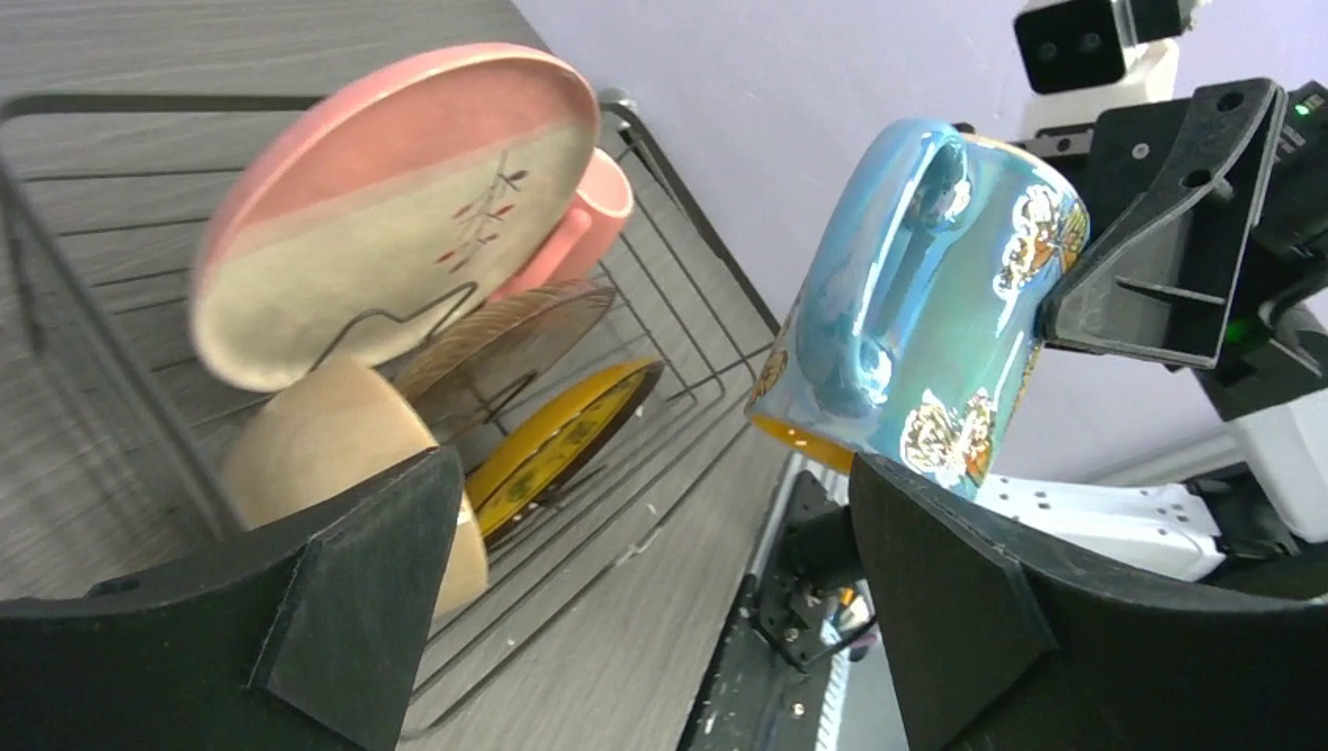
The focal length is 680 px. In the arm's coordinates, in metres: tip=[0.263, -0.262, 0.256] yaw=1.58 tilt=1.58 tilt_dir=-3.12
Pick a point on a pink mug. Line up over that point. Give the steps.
Pink mug: at (578, 243)
Spot straight below the gripper: (286, 701)
Offset right in the image ≈ 0.052 m
Offset up in the image ≈ 0.255 m
Image right, in the arm's axes = (cos(yaw), sin(yaw)) = (cos(1.58), sin(1.58)) = (-0.009, 1.000)
Image up, in the arm's axes = (-sin(yaw), cos(yaw)) = (-1.000, -0.009)
Move = offset right * image right + offset up * image up = 0.052 * (-0.009, 1.000) + 0.255 * (-1.000, -0.009) = (-0.255, 0.050) m
Goal = tip + move = (0.263, -0.262) + (-0.255, 0.050) = (0.008, -0.212) m
Length of the move = sqrt((-0.255)^2 + 0.050^2) = 0.260 m
Lined up already (within 0.02 m)? 0.260 >= 0.02, so no
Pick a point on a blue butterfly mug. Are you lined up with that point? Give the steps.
Blue butterfly mug: at (905, 348)
Spot straight below the gripper: (286, 701)
Offset right in the image ≈ 0.072 m
Offset up in the image ≈ 0.056 m
Image right, in the arm's axes = (cos(yaw), sin(yaw)) = (cos(1.58), sin(1.58)) = (-0.009, 1.000)
Image up, in the arm's axes = (-sin(yaw), cos(yaw)) = (-1.000, -0.009)
Move = offset right * image right + offset up * image up = 0.072 * (-0.009, 1.000) + 0.056 * (-1.000, -0.009) = (-0.057, 0.071) m
Goal = tip + move = (0.263, -0.262) + (-0.057, 0.071) = (0.206, -0.191) m
Length of the move = sqrt((-0.057)^2 + 0.071^2) = 0.091 m
Lined up (within 0.02 m)? 0.091 >= 0.02, so no
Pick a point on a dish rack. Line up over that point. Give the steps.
Dish rack: at (122, 418)
Spot straight below the gripper: (286, 701)
Offset right in the image ≈ -0.106 m
Offset up in the image ≈ 0.096 m
Image right, in the arm's axes = (cos(yaw), sin(yaw)) = (cos(1.58), sin(1.58)) = (-0.009, 1.000)
Image up, in the arm's axes = (-sin(yaw), cos(yaw)) = (-1.000, -0.009)
Move = offset right * image right + offset up * image up = -0.106 * (-0.009, 1.000) + 0.096 * (-1.000, -0.009) = (-0.095, -0.107) m
Goal = tip + move = (0.263, -0.262) + (-0.095, -0.107) = (0.168, -0.369) m
Length of the move = sqrt((-0.095)^2 + (-0.107)^2) = 0.143 m
Lined up already (within 0.02 m)? 0.143 >= 0.02, so no
